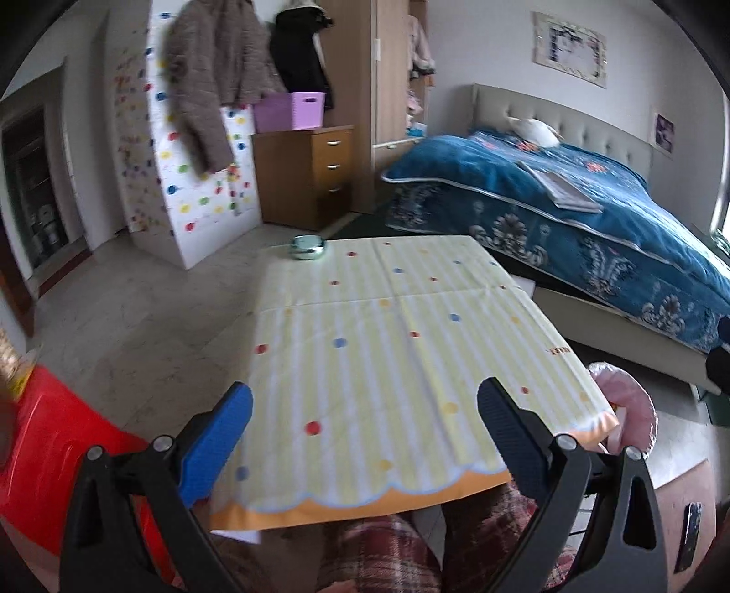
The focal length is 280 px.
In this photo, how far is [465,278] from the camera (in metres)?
0.454

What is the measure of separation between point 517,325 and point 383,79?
169.9 centimetres

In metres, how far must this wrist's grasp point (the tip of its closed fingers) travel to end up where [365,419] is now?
0.149

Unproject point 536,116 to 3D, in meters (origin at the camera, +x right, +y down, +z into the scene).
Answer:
(1.452, -1.618, 1.618)

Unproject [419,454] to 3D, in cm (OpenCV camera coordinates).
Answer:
(5.1, 13.4, 23.0)

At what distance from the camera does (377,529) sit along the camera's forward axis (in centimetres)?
28.8

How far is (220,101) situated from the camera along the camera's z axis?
94.0 cm

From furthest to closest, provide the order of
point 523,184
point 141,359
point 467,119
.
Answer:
point 467,119 > point 141,359 > point 523,184

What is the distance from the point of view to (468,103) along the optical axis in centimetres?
192.9

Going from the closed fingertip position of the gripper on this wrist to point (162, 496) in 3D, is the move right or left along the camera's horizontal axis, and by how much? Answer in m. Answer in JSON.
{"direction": "left", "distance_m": 0.048}

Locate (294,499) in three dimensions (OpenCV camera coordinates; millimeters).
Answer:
(-59, 163, 194)

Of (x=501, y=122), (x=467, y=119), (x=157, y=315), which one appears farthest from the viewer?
(x=467, y=119)

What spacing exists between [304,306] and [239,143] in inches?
55.79

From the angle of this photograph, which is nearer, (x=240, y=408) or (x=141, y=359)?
(x=240, y=408)

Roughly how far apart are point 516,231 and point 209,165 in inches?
50.53

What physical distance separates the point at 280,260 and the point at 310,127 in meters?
1.224

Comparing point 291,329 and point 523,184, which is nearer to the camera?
point 291,329

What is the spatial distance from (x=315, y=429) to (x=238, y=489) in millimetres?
97

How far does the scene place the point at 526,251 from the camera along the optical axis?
0.636 m

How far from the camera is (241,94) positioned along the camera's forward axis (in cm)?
102.7

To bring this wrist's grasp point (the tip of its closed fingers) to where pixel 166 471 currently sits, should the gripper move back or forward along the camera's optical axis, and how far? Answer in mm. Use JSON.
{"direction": "back", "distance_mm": 79}

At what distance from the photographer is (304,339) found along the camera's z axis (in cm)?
34.4

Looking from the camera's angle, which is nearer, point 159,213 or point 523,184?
point 523,184

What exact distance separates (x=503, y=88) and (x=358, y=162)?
5.438 feet

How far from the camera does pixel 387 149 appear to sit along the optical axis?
165.5cm

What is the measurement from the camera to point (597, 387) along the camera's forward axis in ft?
0.909

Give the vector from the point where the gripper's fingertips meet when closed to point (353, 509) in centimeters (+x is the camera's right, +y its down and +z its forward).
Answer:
(-0.9, 13.4, 6.1)
